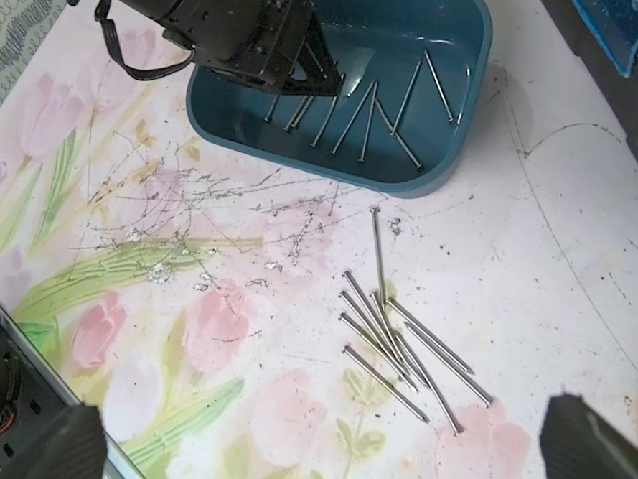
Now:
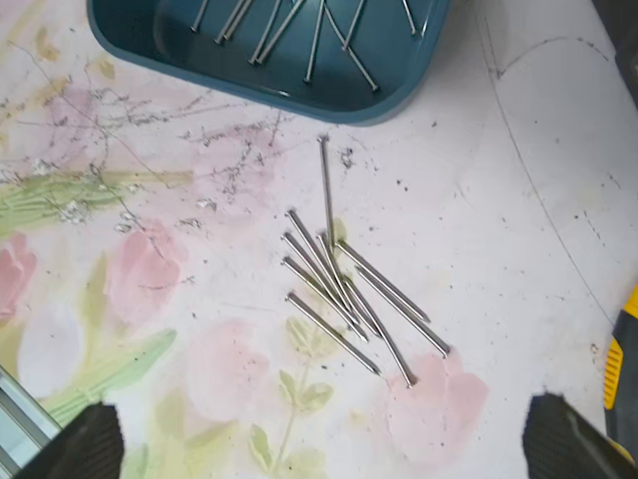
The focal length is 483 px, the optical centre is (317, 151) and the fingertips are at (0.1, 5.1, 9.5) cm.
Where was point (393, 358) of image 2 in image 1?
[441, 407]
